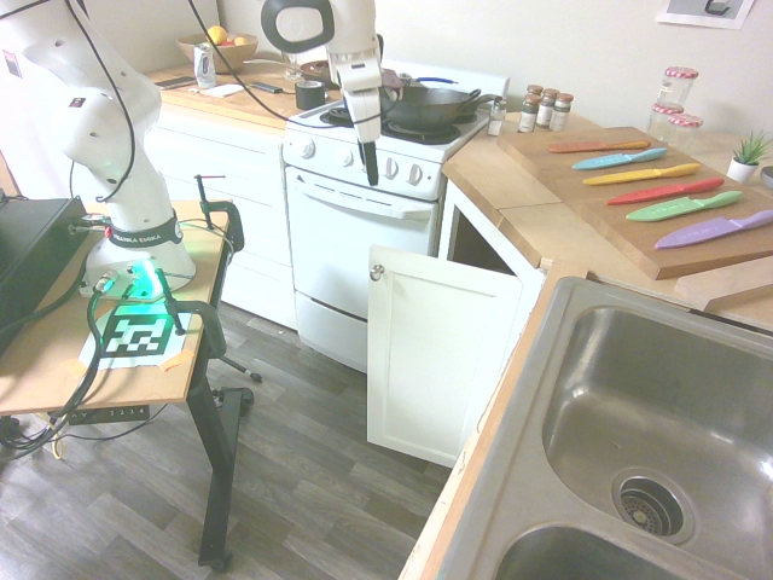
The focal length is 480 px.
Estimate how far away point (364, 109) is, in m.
0.75
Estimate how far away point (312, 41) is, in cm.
72.4
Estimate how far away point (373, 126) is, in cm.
76.9
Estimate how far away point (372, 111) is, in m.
0.76
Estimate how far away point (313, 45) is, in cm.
73.3
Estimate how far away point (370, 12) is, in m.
0.73
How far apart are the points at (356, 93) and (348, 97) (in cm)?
1.5
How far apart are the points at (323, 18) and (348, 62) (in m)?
0.07
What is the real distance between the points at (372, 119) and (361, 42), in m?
0.12
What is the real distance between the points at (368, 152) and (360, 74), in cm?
13.7
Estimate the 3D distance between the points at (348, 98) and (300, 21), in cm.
12.6
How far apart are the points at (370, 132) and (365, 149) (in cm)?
6.0
